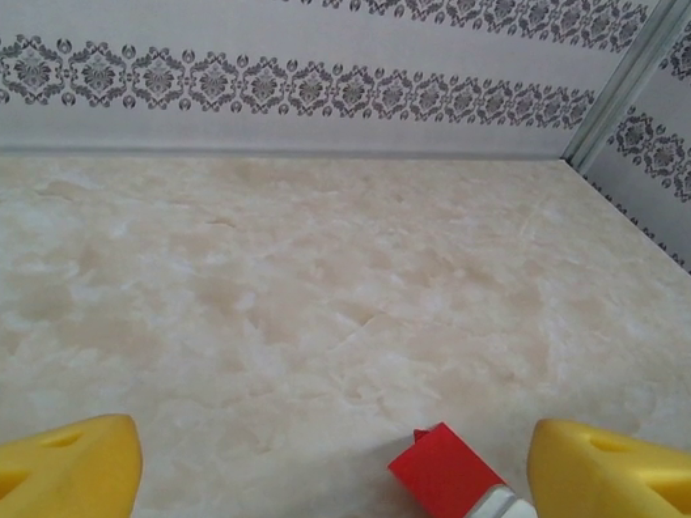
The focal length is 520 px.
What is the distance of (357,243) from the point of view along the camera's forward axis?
548mm

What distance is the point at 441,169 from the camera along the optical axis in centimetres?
72.0

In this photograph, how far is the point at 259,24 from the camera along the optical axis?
21.81 inches

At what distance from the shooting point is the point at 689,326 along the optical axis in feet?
1.984

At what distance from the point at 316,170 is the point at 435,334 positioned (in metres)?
0.260

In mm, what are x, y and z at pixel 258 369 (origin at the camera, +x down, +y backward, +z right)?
(86, -400, -68)

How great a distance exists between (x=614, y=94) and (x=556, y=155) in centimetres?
12.8

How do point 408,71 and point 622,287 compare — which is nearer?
point 622,287

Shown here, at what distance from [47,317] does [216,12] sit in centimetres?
34.6

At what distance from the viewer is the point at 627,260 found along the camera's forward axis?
0.676m

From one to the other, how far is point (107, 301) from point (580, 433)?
396 millimetres

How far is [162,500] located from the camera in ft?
1.024

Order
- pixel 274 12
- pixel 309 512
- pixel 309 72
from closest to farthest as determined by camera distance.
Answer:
pixel 309 512
pixel 274 12
pixel 309 72

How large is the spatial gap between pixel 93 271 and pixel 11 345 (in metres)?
0.089

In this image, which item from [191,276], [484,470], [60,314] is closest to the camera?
[484,470]

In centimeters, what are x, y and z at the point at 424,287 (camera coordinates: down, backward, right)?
(2.9, -52.6, 8.0)

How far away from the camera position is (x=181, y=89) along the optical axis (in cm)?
56.6

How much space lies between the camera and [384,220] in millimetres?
592

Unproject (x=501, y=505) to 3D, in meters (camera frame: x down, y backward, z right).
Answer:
(0.109, -0.229, 0.069)

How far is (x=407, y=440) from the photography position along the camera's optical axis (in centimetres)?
39.1

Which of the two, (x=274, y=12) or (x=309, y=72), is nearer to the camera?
(x=274, y=12)

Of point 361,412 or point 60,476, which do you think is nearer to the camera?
point 60,476

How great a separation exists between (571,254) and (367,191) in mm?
268
